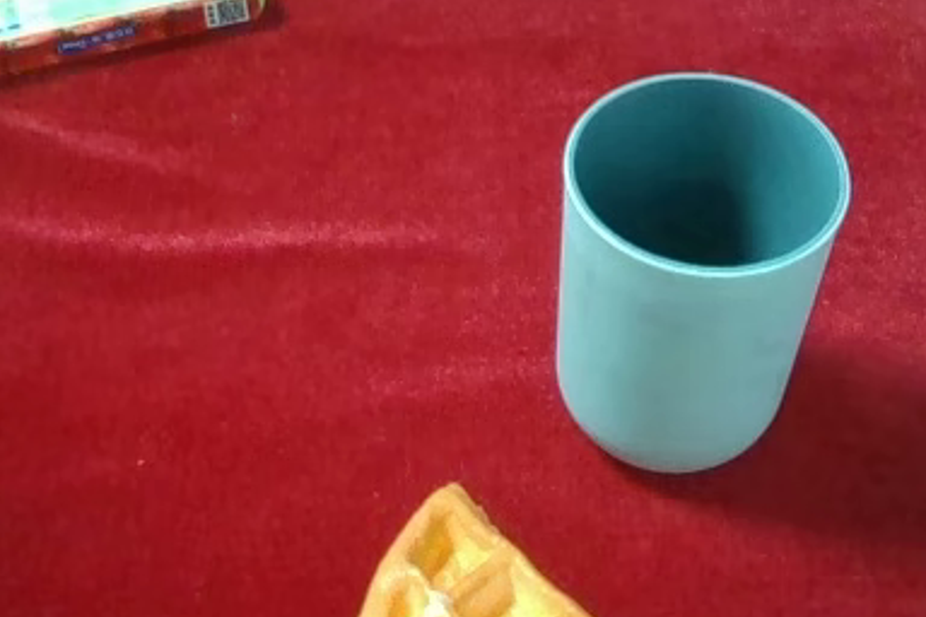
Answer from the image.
The physical width of the cup comes out to 0.07 meters.
At full length, the cup measures close to 0.11 meters.
